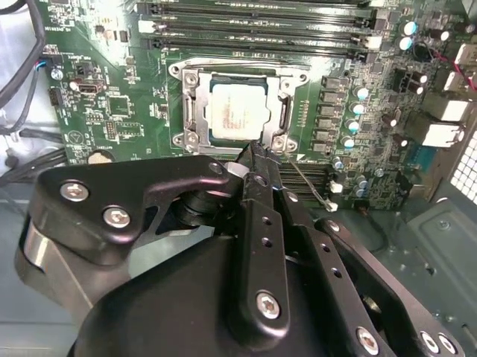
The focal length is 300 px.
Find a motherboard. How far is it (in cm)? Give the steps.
Pixel: (337, 83)
Edges: (51, 104), (471, 104)
Apparent span = 471 - 51 = 420 px
Physical span ≈ 30.2 cm
Distance = focal length · physical span / apparent span = 300 · 30.2 / 420 = 21.6 cm
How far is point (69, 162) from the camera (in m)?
0.25
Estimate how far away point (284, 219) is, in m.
0.11
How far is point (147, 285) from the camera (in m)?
0.06
